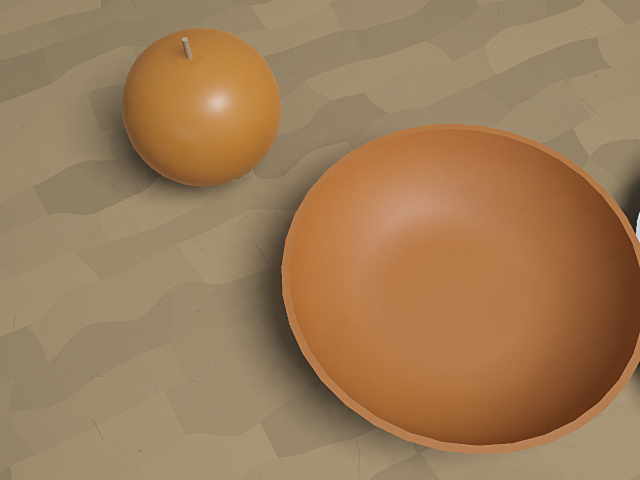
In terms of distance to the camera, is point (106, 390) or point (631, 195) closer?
point (106, 390)

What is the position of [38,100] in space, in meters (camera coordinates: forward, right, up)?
(0.373, -0.145, 0.072)

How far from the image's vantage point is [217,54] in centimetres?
30.0

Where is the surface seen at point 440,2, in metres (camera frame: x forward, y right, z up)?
(0.400, 0.067, 0.131)

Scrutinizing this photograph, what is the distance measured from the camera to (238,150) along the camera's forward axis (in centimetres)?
30.5

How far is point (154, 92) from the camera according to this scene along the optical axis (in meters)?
0.295

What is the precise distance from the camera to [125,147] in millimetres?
357

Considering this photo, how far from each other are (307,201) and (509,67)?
14.8cm

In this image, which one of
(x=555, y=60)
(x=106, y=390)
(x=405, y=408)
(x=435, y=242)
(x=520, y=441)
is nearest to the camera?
(x=520, y=441)

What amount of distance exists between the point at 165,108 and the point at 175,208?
0.197 ft

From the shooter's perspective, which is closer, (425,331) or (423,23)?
(425,331)

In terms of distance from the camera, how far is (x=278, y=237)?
330 millimetres

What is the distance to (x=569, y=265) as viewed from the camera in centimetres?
30.7

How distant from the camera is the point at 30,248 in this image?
331mm

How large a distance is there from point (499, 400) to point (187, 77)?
179 millimetres

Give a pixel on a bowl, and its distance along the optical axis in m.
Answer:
(465, 288), 0.311 m

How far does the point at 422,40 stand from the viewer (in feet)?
1.268

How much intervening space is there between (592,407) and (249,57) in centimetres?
19.3
